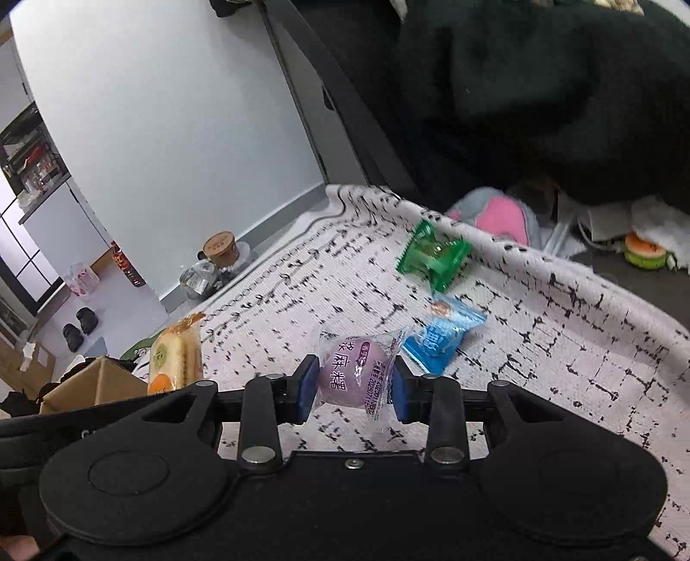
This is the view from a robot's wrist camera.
Question: Along the optical axis, what's the offset from the purple mochi pack @ <352, 374> to pixel <572, 209>? Reply in plain English.
Answer: Close to 179 mm.

Question: What's the camera's distance to pixel <312, 267>? Reply in plain English.
Answer: Depth: 357 mm.

Question: What distance is the pink plush @ <504, 215> from the camera at? Reply in plain English.
Answer: About 266 mm from the camera.

Question: how far away is the pink plush @ <504, 215> from the purple mochi pack @ <352, 374>
Reply in plain English.
Answer: roughly 220 mm

